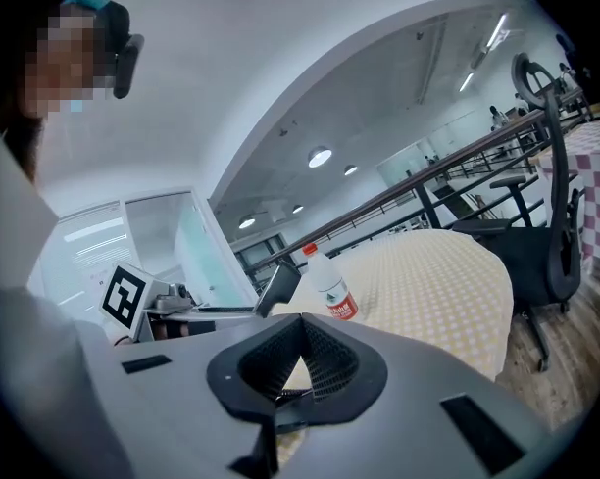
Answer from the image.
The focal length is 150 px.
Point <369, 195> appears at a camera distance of 17.8 feet.
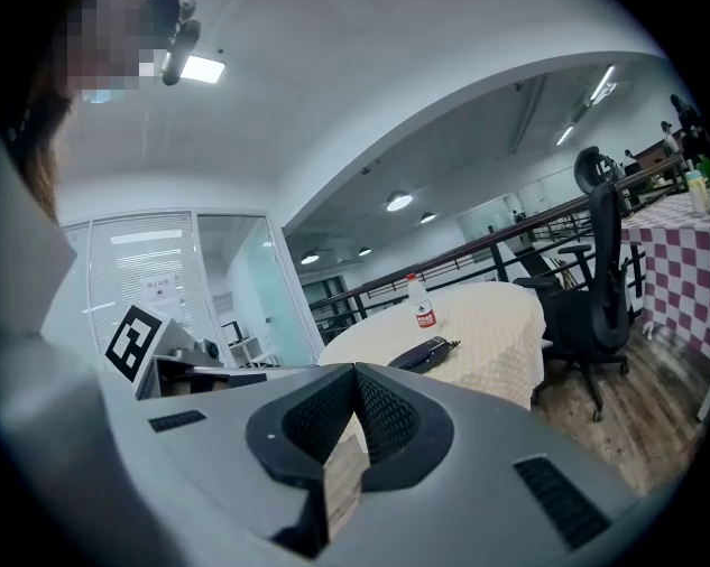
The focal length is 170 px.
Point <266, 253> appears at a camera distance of 7.0 feet.
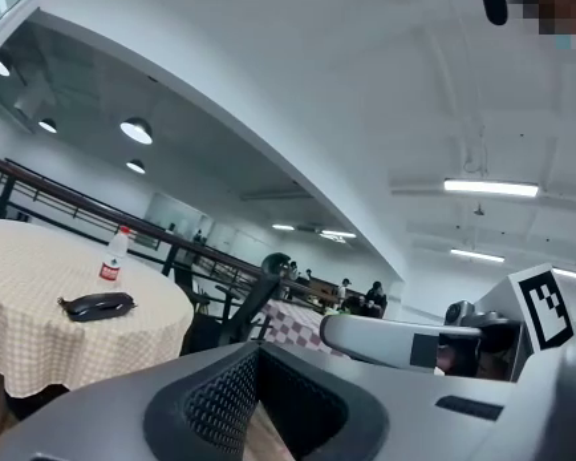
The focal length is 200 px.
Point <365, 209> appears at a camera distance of 11.2 feet.
